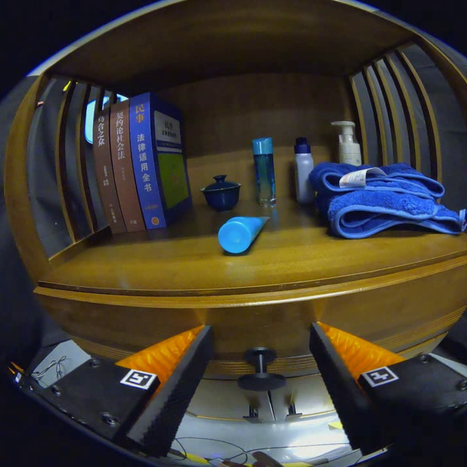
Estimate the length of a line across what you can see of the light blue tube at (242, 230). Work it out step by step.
Real size ≈ 3.0 cm
Endpoints: (228, 220), (254, 239)
Size in pixels = √((254 − 228)² + (239 − 220)²) = 32 px
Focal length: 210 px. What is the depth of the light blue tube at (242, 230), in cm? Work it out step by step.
Depth = focal length × real size ÷ size in pixels = 210 × 3.0 ÷ 32 = 19.7 cm
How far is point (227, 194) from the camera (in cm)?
35.0
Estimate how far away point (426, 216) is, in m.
0.165
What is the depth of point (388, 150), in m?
0.303
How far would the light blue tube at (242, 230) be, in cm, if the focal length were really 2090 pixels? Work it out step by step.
Depth = focal length × real size ÷ size in pixels = 2090 × 3.0 ÷ 32 = 195.9 cm
